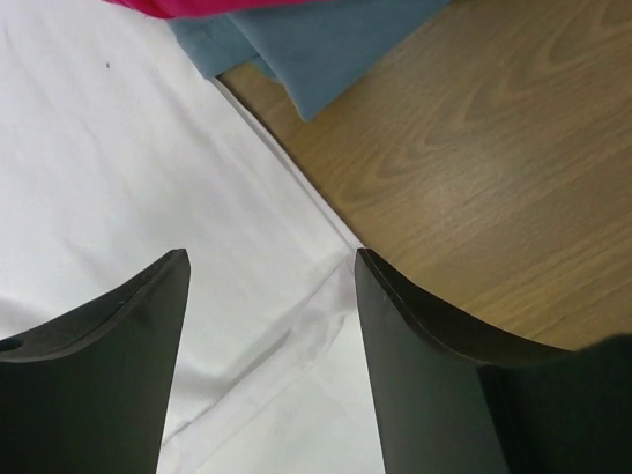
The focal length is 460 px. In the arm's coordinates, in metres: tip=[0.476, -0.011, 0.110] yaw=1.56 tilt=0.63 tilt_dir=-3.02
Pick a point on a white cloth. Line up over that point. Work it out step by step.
White cloth: at (79, 152)
Where the gripper would land: (294, 195)
Offset right in the picture ≈ -0.114 m
Offset up in the picture ≈ 0.024 m
Picture right, in the arm's axes = (cos(yaw), sin(yaw)) = (cos(1.56), sin(1.56)) = (0.011, 1.000)
Picture up, in the arm's axes = (-sin(yaw), cos(yaw)) = (-1.000, 0.011)
Move = offset right × picture right + offset up × picture up = -0.114 × (0.011, 1.000) + 0.024 × (-1.000, 0.011) = (-0.025, -0.114) m
Goal = tip + move = (0.476, -0.011) + (-0.025, -0.114) = (0.451, -0.125) m
Length of the move = √((-0.025)² + (-0.114)²) = 0.117 m
Lined up before moving (within 0.02 m)? 0.117 ≥ 0.02, so no
